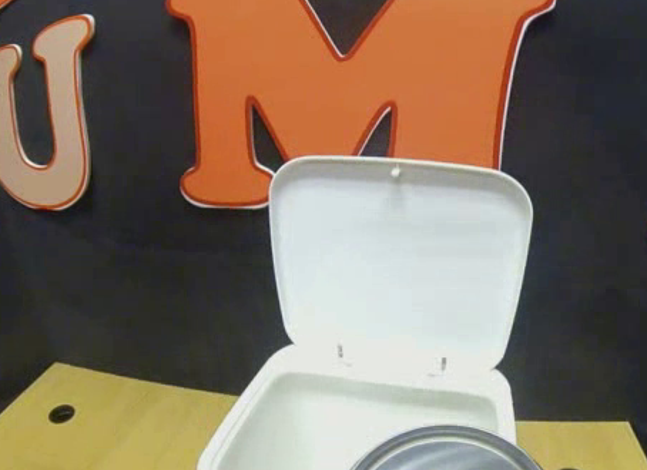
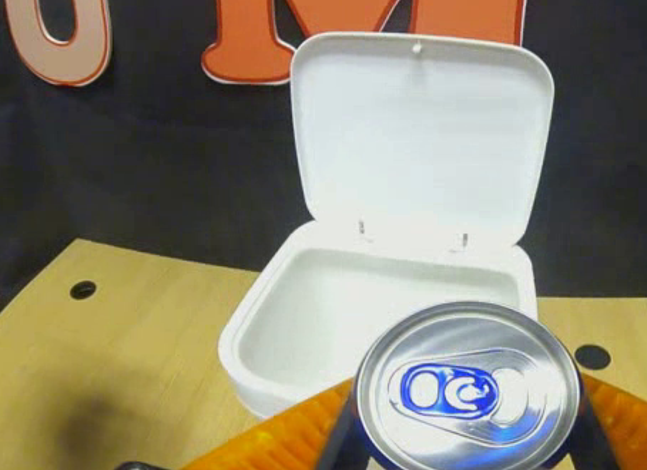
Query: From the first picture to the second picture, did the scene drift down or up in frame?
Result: up
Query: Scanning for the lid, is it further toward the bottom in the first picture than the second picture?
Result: yes
